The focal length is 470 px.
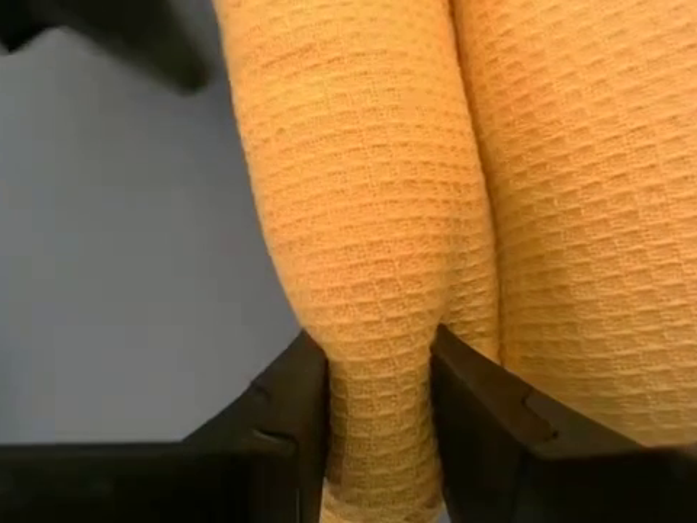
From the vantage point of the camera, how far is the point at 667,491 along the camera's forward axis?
39 millimetres

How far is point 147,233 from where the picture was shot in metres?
0.160

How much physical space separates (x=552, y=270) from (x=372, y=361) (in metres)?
0.042

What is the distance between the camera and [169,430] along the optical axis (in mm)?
157

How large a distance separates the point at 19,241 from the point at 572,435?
229mm

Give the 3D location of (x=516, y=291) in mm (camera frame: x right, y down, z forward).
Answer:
(36, 6, 103)

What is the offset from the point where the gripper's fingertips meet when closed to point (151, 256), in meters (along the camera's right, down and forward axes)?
(-0.075, -0.021, 0.050)

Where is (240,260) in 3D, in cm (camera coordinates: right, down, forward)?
(-3.3, 0.0, 14.1)

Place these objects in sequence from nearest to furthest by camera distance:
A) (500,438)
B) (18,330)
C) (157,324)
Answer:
1. (500,438)
2. (157,324)
3. (18,330)

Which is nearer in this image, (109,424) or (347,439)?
(347,439)

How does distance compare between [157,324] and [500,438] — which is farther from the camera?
[157,324]

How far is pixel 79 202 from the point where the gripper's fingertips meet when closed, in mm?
141

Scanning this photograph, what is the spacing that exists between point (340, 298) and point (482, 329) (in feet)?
0.112

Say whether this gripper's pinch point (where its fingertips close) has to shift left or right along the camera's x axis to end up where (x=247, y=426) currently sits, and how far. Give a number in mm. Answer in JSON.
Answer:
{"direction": "left", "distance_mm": 21}

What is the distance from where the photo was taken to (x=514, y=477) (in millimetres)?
62

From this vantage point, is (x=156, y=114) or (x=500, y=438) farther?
(x=156, y=114)

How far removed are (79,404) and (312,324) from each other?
144 millimetres

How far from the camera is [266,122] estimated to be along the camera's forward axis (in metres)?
0.091

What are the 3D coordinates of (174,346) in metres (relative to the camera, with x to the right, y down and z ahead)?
(-0.058, 0.028, 0.154)

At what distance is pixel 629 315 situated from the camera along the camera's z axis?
89mm

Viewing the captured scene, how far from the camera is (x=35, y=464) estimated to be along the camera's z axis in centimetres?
3.3

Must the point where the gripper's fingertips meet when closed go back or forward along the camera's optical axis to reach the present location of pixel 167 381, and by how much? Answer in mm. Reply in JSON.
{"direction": "forward", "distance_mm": 46}

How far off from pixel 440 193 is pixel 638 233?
3.7 centimetres

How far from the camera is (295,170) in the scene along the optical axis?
89mm

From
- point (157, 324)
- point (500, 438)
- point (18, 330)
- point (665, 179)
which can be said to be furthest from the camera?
point (18, 330)

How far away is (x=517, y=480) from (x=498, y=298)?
0.049 metres

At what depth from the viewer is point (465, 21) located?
0.106 m
